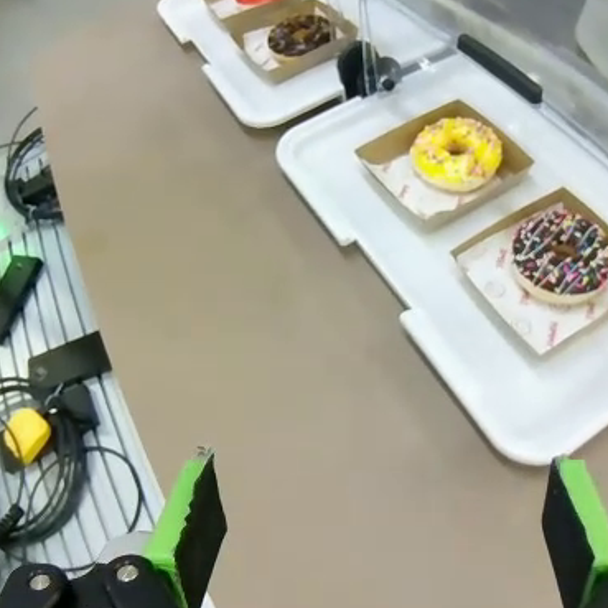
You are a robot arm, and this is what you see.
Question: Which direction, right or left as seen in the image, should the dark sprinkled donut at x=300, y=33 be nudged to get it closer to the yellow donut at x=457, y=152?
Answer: right

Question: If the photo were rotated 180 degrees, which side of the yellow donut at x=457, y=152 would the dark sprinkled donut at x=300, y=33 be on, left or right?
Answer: right

